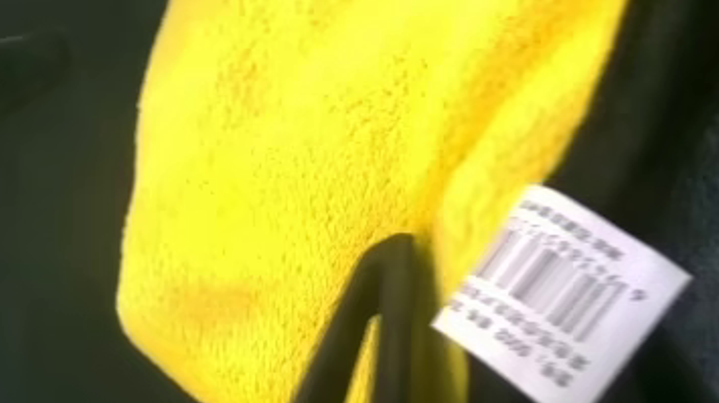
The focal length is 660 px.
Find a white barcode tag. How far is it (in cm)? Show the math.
Position in the image: (566, 300)
Edge pixels: (492, 249), (633, 355)
Size in pixels = √((633 - 492)² + (355 - 249)²) = 176 px
Real size ≈ 2.2 cm
Distance = focal length × real size / size in pixels = 660 × 2.2 / 176 = 8.3 cm
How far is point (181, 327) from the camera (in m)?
0.150
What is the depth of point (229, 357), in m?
0.141
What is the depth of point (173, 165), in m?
0.156
